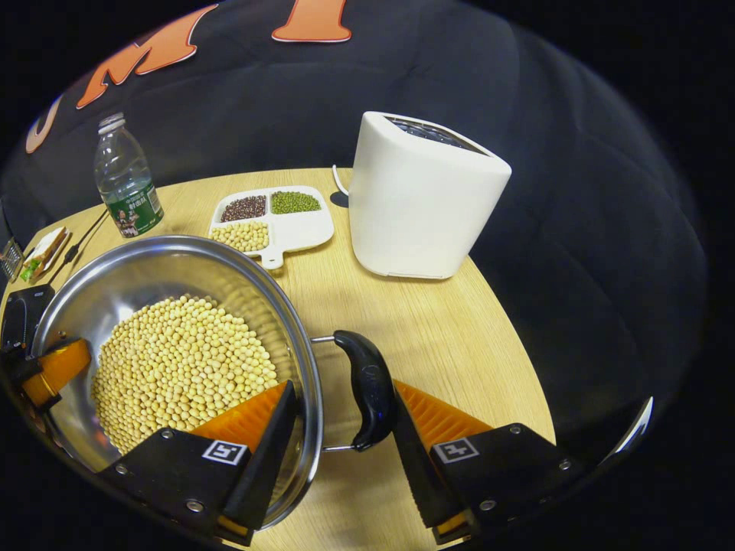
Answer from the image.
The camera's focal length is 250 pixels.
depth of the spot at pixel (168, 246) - 144 mm
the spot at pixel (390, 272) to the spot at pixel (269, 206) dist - 196 mm
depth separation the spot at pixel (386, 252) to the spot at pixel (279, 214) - 66 mm
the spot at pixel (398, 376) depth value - 183 mm
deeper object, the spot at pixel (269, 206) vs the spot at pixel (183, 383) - the spot at pixel (269, 206)
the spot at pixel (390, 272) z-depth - 247 mm
